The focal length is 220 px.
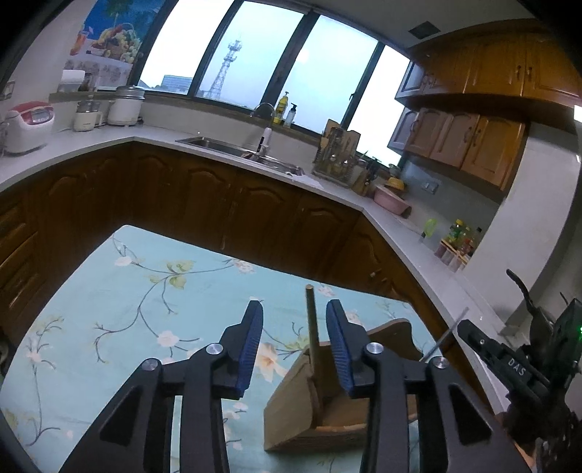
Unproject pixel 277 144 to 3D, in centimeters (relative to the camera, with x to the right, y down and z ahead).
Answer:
(-12.0, -75.9, 151.2)

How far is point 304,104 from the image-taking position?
4.942 feet

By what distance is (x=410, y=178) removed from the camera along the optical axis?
1672 millimetres

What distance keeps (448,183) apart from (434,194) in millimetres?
145

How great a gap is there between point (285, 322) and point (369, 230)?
2.884 feet

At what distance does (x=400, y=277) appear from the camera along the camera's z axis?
2.585 ft

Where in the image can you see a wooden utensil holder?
(327,411)

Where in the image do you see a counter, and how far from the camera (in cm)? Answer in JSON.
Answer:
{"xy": [109, 309], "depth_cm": 22.6}

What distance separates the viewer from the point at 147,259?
336mm

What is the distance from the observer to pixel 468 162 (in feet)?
2.602

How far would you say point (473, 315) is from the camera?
0.568 m

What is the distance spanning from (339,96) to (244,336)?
75.92 inches

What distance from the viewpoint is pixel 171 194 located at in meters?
1.104

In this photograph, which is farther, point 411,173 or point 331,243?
point 411,173

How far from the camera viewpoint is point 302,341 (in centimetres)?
33.2

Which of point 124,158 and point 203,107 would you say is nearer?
point 124,158

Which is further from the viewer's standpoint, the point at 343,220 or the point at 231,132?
the point at 231,132

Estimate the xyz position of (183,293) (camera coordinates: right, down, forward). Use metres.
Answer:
(-0.172, 0.067, 0.318)

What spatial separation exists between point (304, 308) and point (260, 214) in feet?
2.919

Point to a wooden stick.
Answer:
[312,328]
